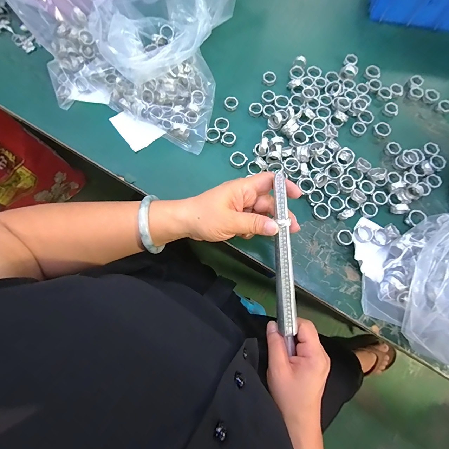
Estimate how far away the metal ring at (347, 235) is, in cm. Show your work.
Edge pixels: (334, 237), (353, 237)
Actual size ≈ 2.4 cm
Apparent size = 353 - 334 = 19 px
Focal length ≈ 250 px
Depth = focal length × actual size / apparent size = 250 × 2.4 / 19 = 31.6 cm
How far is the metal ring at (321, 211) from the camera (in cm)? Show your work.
Edge pixels: (312, 211), (331, 211)
Actual size ≈ 2.5 cm
Apparent size = 331 - 312 = 19 px
Depth = focal length × actual size / apparent size = 250 × 2.5 / 19 = 32.9 cm
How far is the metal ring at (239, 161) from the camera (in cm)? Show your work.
Edge pixels: (229, 159), (247, 159)
Actual size ≈ 2.6 cm
Apparent size = 247 - 229 = 18 px
Depth = focal length × actual size / apparent size = 250 × 2.6 / 18 = 36.1 cm
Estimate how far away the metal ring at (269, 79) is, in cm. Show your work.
Edge pixels: (269, 70), (269, 86)
Actual size ≈ 2.5 cm
Apparent size = 86 - 70 = 16 px
Depth = focal length × actual size / apparent size = 250 × 2.5 / 16 = 39.1 cm
